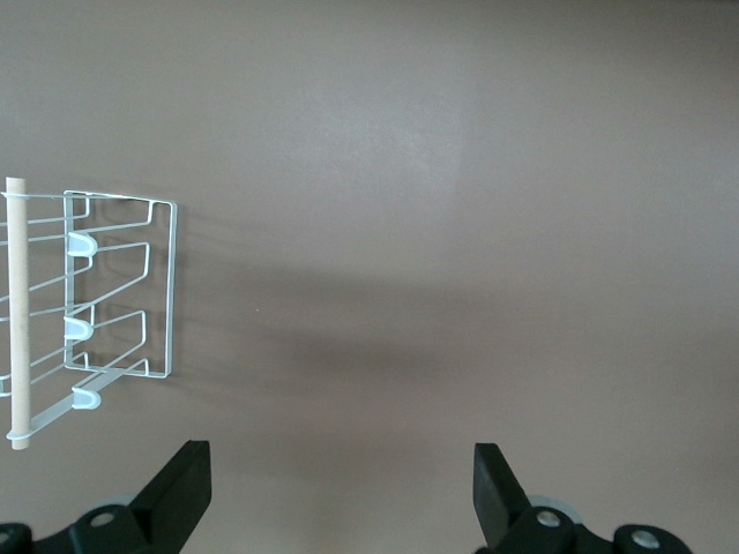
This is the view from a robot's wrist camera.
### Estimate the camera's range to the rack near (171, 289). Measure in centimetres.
56.1 cm

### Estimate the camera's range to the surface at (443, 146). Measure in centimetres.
52.8 cm

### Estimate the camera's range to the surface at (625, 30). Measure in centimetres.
50.4 cm

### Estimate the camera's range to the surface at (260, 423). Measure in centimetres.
59.8 cm

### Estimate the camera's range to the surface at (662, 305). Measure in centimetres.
56.5 cm

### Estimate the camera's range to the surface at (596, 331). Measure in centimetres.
57.2 cm

